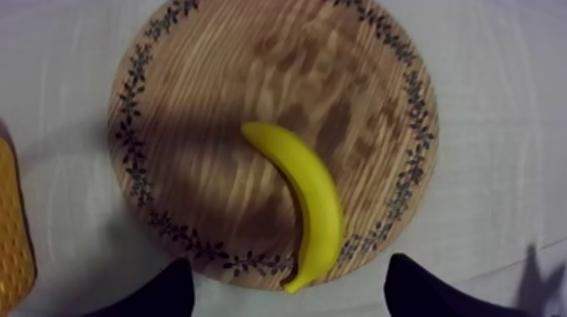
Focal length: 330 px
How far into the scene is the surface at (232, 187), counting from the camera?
around 305 mm

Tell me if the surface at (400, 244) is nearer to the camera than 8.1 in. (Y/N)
N

